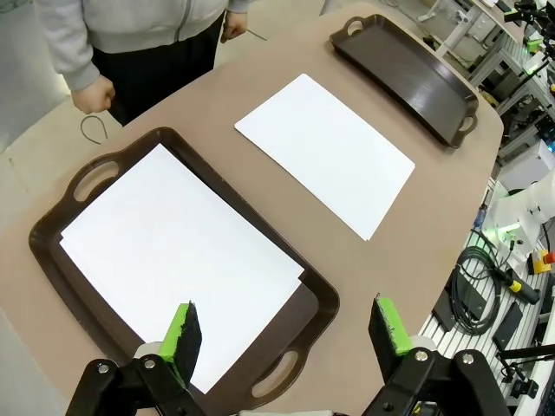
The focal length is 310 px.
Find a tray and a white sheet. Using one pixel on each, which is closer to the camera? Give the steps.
Tray: at (421, 82), depth ≈ 69.5 cm
White sheet: at (303, 127), depth ≈ 55.4 cm
Compare the depths: 55.4 < 69.5
Answer: white sheet
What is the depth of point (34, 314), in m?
0.337
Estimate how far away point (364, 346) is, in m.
0.437
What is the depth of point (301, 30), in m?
0.665
